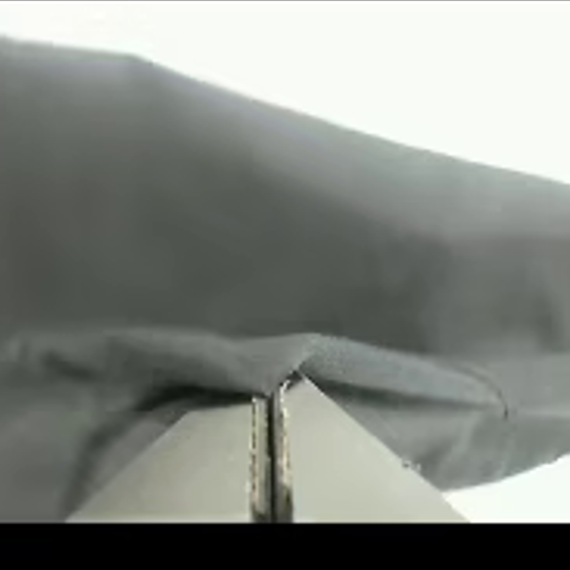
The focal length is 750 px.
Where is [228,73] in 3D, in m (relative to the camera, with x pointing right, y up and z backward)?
(-0.018, 0.068, -0.238)

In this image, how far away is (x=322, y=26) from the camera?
25.6cm

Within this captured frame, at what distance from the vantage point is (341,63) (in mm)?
266

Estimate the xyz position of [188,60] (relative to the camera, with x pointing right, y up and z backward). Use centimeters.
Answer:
(-3.0, 6.9, -22.8)

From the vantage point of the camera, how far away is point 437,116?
30.5cm

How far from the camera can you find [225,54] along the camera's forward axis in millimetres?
236

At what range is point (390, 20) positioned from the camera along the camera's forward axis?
276 millimetres

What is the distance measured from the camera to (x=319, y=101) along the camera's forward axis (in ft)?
0.864

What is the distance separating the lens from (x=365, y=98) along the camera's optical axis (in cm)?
27.8

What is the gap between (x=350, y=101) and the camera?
0.273m

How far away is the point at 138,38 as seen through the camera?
0.702 ft
